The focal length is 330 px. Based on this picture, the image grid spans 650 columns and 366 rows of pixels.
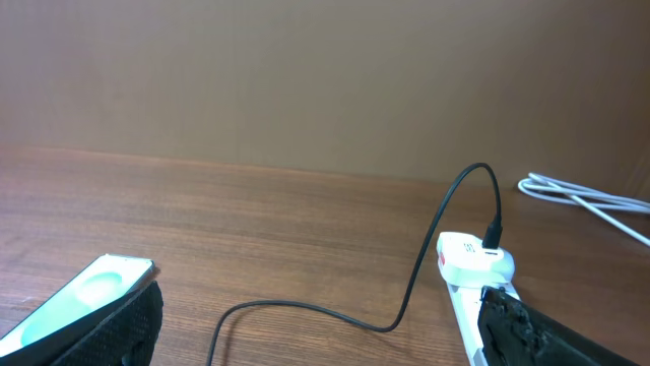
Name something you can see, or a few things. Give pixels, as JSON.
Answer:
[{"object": "thick white cable", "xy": [558, 188]}]

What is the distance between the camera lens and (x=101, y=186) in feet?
1.79

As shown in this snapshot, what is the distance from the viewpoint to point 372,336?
12.16 inches

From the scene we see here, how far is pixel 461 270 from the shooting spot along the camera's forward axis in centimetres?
33.1

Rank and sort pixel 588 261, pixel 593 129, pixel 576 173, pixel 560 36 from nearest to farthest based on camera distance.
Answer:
pixel 588 261, pixel 560 36, pixel 593 129, pixel 576 173

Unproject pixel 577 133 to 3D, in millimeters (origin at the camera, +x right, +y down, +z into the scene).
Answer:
(447, -85, 570)

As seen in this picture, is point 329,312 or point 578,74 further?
point 578,74

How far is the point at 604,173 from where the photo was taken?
59.6 centimetres

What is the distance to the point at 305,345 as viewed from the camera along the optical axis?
11.66 inches

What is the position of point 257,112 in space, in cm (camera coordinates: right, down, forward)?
(-11.9, -13.0, 61.2)

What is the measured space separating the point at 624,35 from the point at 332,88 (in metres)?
0.45

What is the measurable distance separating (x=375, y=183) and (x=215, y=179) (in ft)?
0.95

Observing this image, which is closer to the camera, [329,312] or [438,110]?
[329,312]

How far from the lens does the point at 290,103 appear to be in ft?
1.97

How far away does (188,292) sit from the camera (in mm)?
346

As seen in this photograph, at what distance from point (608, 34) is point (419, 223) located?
1.350ft

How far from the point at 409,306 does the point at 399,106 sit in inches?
14.10

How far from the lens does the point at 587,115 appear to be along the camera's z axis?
554mm
